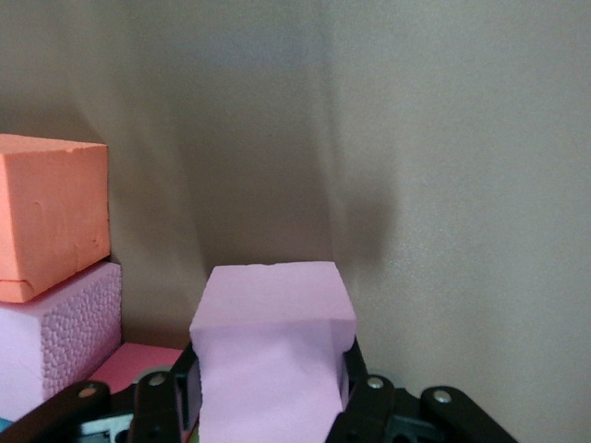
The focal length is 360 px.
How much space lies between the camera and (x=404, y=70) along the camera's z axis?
0.516 feet

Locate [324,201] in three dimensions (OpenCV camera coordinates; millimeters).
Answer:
(13, -12, 177)

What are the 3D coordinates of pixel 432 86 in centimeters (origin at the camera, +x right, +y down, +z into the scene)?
(5.9, -6.2, 15.8)

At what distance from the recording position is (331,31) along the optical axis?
15.7 centimetres

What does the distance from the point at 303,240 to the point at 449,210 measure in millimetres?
72

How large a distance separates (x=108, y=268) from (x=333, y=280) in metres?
0.125

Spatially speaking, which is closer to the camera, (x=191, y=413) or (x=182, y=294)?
(x=191, y=413)

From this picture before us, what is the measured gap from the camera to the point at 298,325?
0.422 feet

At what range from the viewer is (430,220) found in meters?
0.173

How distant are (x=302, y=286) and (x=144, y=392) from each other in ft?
0.234

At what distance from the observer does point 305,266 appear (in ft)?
0.577

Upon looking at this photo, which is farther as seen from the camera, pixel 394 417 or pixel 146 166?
pixel 146 166

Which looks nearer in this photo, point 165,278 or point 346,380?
point 346,380

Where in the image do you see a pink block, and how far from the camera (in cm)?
(272, 351), 13.0 cm

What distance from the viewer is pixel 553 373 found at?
186 mm

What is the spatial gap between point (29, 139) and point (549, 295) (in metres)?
0.270

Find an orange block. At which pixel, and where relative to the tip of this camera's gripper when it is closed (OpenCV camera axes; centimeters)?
(51, 217), offset (-9.8, -6.6, -0.9)

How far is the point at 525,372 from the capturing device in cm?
18.8

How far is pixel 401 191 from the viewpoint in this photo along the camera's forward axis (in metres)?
0.171
